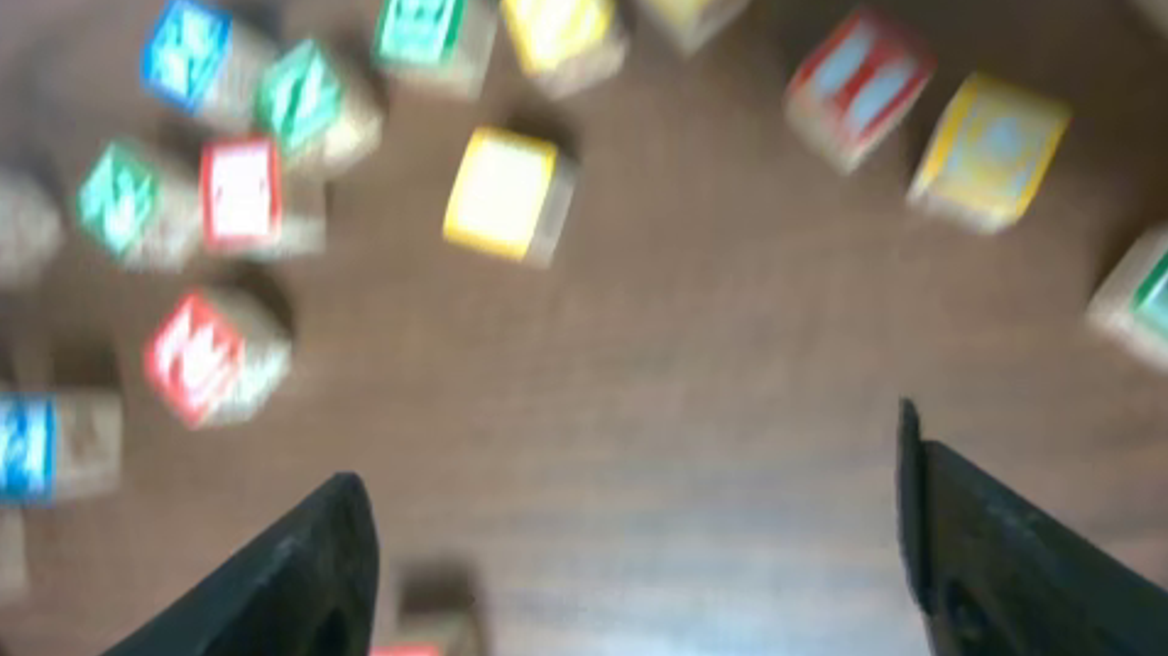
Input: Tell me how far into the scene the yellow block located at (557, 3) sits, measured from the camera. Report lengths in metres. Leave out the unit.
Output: 0.256
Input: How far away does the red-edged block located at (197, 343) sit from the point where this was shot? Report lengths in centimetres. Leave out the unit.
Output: 26.8
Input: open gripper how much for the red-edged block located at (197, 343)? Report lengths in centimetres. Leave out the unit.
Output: 3.3
